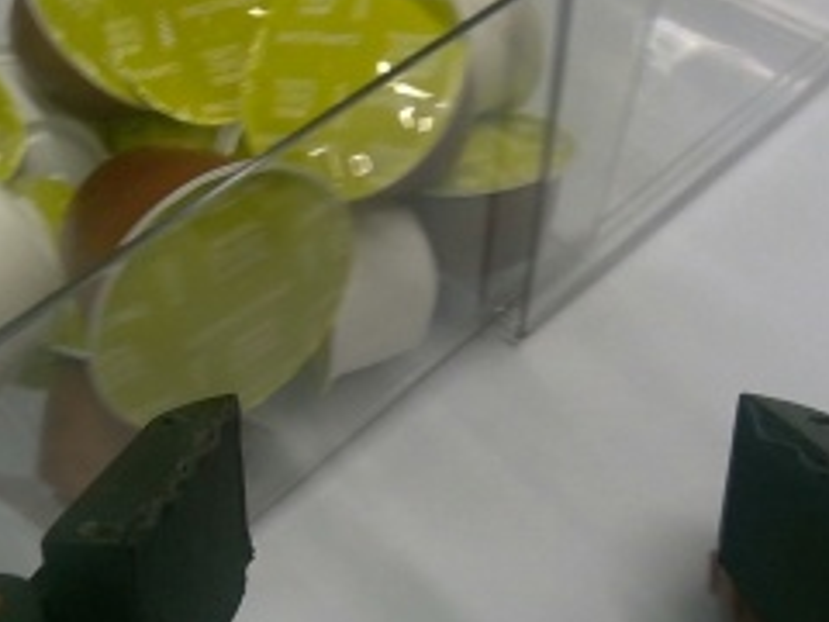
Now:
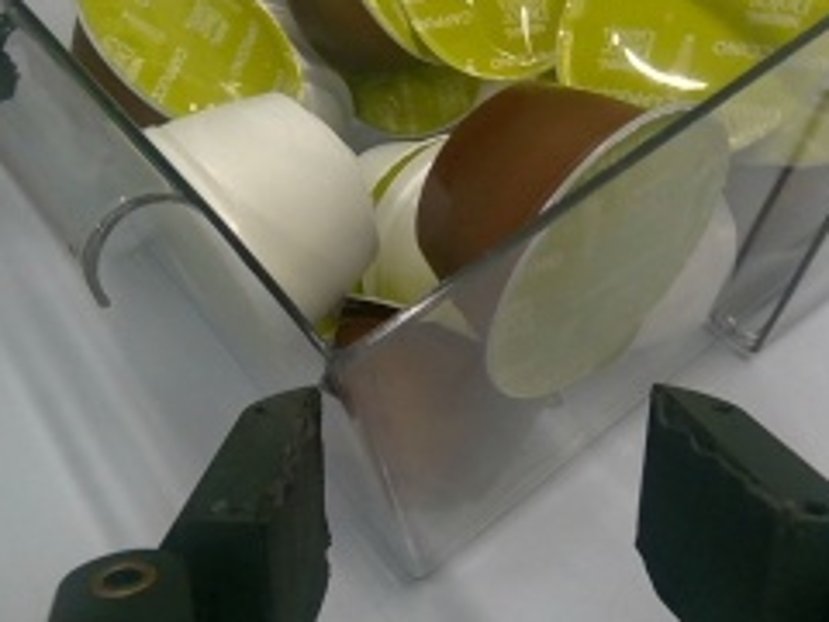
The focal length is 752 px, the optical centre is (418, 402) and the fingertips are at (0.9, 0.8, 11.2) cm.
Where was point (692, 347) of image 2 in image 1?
[438, 345]
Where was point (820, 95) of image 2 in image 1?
[489, 121]
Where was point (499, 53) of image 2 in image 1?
[209, 99]
